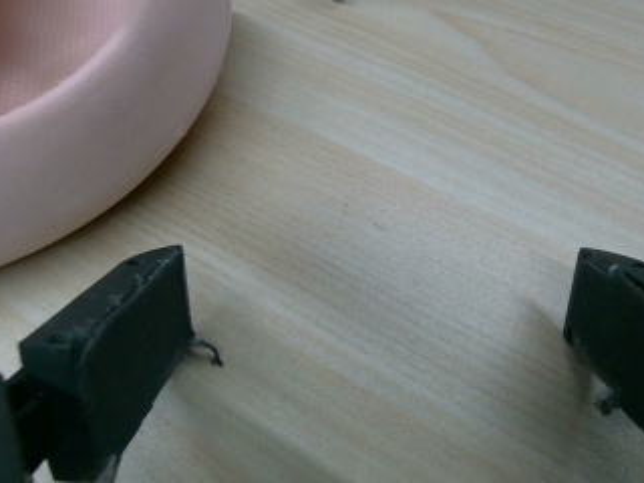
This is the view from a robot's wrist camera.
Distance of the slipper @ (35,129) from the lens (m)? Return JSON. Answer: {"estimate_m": 0.103}
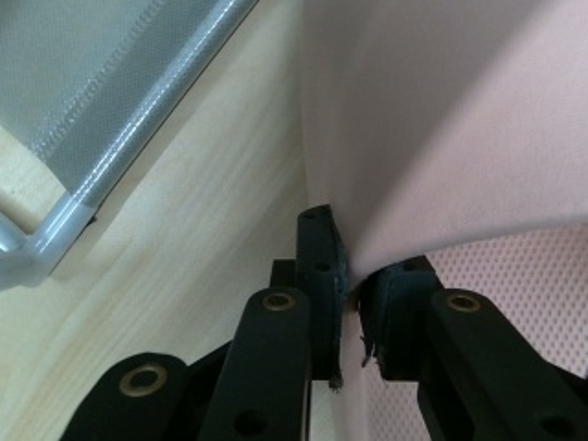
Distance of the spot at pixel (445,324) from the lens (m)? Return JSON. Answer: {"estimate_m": 0.068}
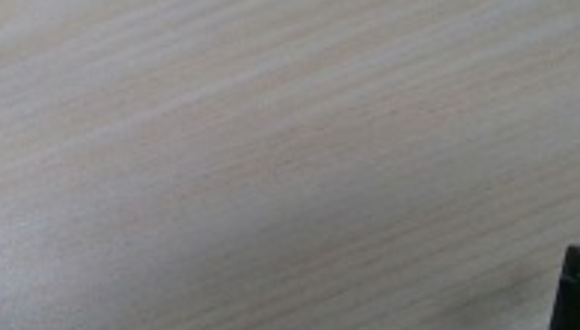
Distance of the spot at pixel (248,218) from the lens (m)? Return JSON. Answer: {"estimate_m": 0.111}
